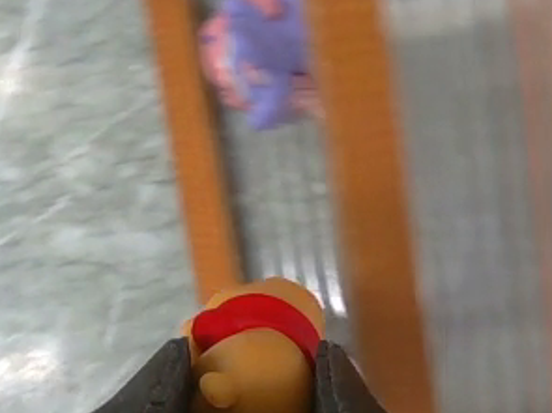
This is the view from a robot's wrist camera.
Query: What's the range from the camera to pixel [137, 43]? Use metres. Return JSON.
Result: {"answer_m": 0.338}
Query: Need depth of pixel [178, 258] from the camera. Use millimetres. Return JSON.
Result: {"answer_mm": 346}
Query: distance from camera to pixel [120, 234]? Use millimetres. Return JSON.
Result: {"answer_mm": 342}
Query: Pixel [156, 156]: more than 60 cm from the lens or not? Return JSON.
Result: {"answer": false}
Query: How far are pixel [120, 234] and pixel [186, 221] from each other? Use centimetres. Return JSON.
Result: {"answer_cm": 3.8}
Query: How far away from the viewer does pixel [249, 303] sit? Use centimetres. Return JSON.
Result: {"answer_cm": 15.1}
